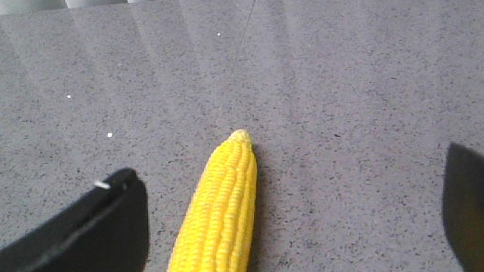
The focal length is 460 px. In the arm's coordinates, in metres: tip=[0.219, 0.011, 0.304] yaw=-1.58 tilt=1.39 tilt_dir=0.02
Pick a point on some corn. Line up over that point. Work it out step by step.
Corn: at (206, 271)
Where the gripper would land: below the picture
Offset right in the picture: about -0.078 m
Offset up in the picture: about 0.087 m
Picture right, in the arm's axes = (cos(yaw), sin(yaw)) = (cos(-1.58), sin(-1.58)) = (-0.009, -1.000)
Picture up, in the arm's axes = (-sin(yaw), cos(yaw)) = (1.000, -0.009)
Move = offset right * picture right + offset up * picture up = -0.078 * (-0.009, -1.000) + 0.087 * (1.000, -0.009) = (0.088, 0.077) m
New position = tip + move = (0.219, 0.011) + (0.088, 0.077) = (0.307, 0.088) m
Distance to move = sqrt(0.088^2 + 0.077^2) = 0.117 m
Lined up to begin with (within 0.02 m)? 0.117 >= 0.02, so no
